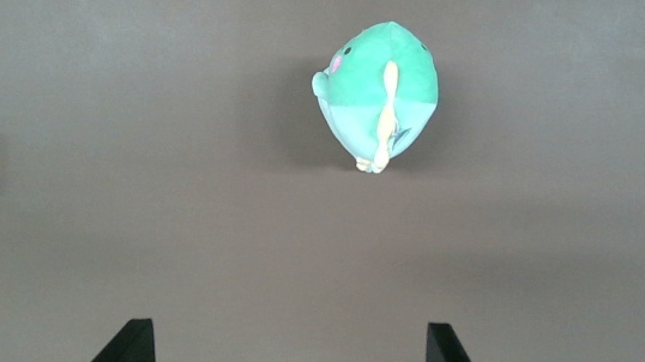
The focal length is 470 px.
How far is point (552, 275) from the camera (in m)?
0.61
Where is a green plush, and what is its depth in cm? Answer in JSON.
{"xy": [377, 91], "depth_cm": 39.8}
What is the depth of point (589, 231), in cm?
59.7
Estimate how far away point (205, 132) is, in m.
0.58
